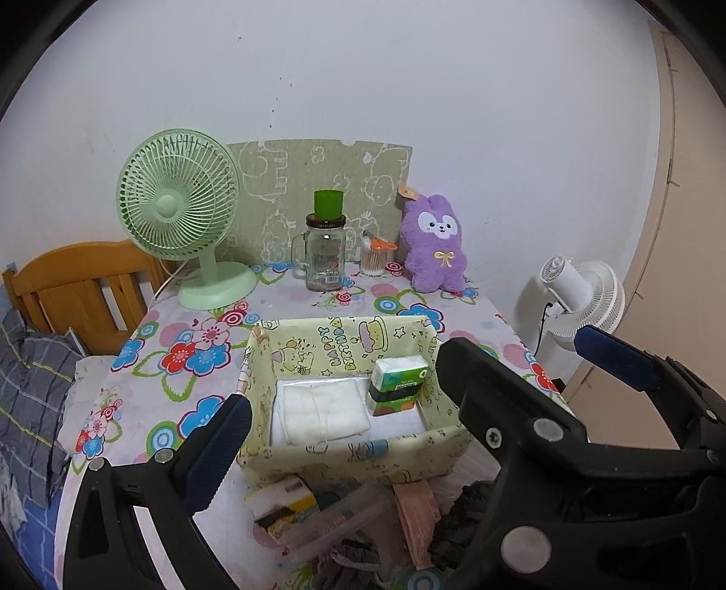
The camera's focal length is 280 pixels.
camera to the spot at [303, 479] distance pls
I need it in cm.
The photo places the spot at [303, 479] at a depth of 18.4 cm.
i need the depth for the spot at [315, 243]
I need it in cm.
The distance between the camera and the spot at [315, 243] comes out to 47.6 cm.
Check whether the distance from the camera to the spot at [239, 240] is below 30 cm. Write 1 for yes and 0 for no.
0
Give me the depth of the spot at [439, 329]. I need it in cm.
From where the picture was taken, the spot at [439, 329] is about 46.0 cm away.
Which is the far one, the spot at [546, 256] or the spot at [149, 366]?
Of the pair the spot at [546, 256] and the spot at [149, 366], the one farther out is the spot at [546, 256].
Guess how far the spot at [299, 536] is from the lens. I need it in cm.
The photo places the spot at [299, 536] at a depth of 16.7 cm.
